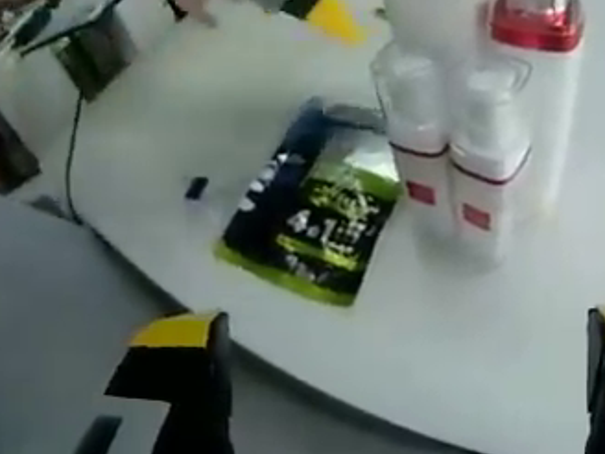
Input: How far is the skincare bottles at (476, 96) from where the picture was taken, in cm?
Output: Estimated at 11.8cm.
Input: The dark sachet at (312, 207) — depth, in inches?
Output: The camera is 10.6in from the dark sachet at (312, 207).
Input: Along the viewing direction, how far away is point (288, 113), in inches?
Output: It's about 13.6in away.
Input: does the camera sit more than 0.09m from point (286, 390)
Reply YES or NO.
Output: YES
